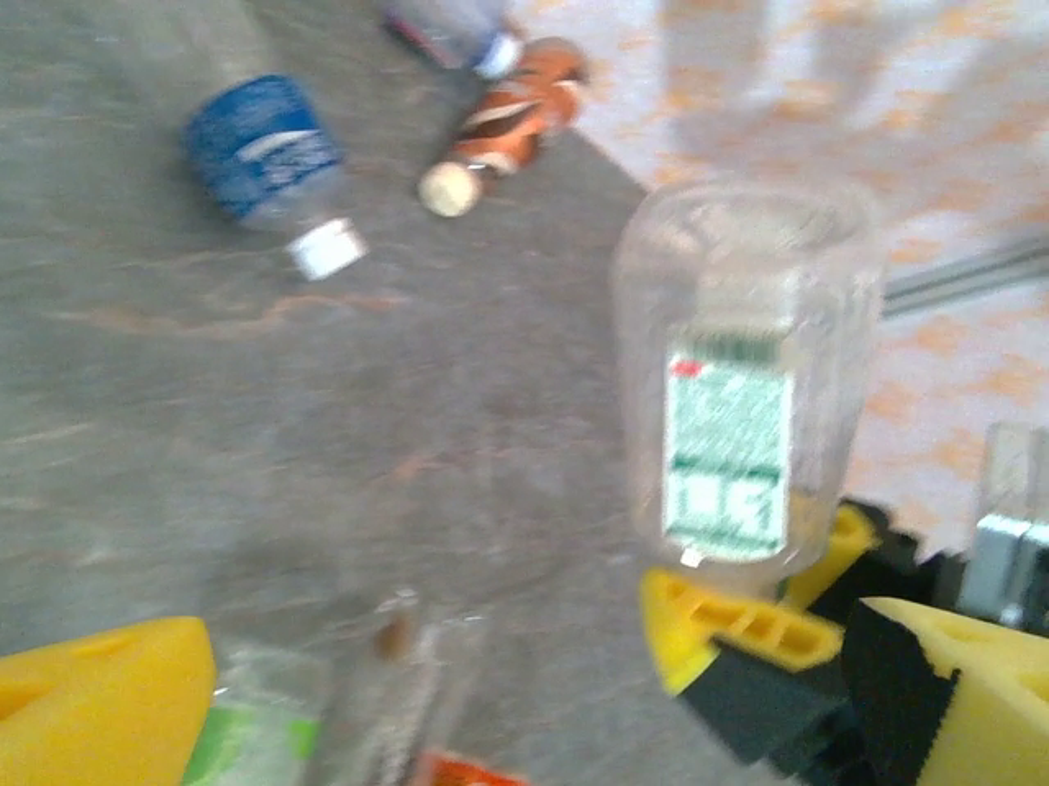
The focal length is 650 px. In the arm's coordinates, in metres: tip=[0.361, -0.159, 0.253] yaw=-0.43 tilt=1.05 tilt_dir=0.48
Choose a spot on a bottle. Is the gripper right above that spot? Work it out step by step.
Bottle: at (748, 282)
Spot straight below the gripper: (92, 612)
Offset right in the picture ≈ 0.054 m
Offset up in the picture ≈ 0.070 m
Picture right, in the arm's axes = (cos(yaw), sin(yaw)) = (cos(-0.43), sin(-0.43)) = (0.909, -0.417)
Picture up, in the arm's axes = (-sin(yaw), cos(yaw)) = (0.417, 0.909)
Move = offset right × picture right + offset up × picture up = 0.054 × (0.909, -0.417) + 0.070 × (0.417, 0.909) = (0.078, 0.041) m
New position = tip + move = (0.361, -0.159) + (0.078, 0.041) = (0.439, -0.118) m
Distance to move = √(0.078² + 0.041²) = 0.088 m
Lined up (within 0.02 m)? 0.088 ≥ 0.02, so no
